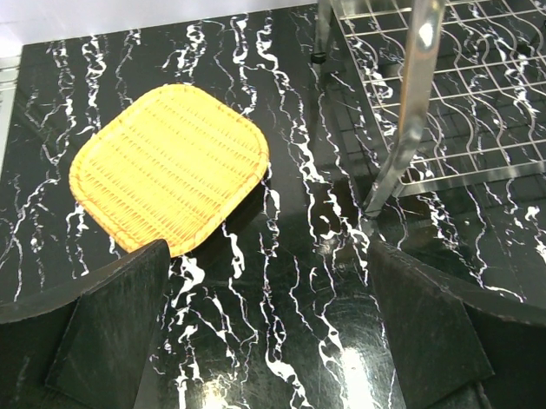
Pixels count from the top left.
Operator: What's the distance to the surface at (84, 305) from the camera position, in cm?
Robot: around 8.1 cm
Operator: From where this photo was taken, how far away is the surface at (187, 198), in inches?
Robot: around 15.3 in
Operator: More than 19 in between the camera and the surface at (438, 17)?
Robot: no
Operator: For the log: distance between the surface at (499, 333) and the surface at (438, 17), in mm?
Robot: around 219 mm
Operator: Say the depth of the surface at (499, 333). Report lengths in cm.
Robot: around 6.5 cm
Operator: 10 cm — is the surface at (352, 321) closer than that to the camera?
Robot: no
